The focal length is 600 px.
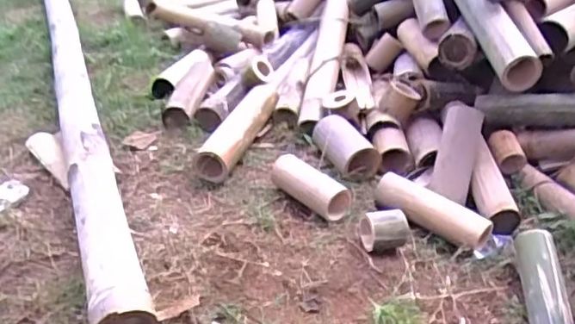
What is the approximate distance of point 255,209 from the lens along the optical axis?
101.6 centimetres

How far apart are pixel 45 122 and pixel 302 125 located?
1.721 ft

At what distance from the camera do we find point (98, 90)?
1.411m

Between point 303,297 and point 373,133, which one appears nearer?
point 303,297

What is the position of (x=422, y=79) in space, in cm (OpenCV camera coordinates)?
(27.3, -16.6, 121.4)

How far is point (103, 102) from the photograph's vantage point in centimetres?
132.8

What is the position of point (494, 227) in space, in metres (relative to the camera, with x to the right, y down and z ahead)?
(0.333, 0.105, 0.966)

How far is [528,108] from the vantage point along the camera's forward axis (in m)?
1.120

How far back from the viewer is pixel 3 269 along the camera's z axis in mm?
848

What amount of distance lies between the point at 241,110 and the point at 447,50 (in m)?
0.416

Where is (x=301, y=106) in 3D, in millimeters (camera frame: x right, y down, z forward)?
(30, -117, 1262)

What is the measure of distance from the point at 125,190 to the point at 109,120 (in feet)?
0.829

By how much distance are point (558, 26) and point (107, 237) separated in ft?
2.904

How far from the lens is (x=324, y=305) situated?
85.4 centimetres

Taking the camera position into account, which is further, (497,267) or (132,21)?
(132,21)

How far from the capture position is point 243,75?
54.33 inches

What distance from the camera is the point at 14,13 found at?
186.1cm

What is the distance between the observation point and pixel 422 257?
37.36 inches

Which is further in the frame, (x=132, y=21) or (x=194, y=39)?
(x=132, y=21)

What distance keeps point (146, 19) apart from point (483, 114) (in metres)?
1.172

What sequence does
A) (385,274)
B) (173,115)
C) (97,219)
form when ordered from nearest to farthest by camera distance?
1. (97,219)
2. (385,274)
3. (173,115)

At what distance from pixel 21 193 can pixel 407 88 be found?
2.468 feet

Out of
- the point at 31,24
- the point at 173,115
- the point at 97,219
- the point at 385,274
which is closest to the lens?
the point at 97,219
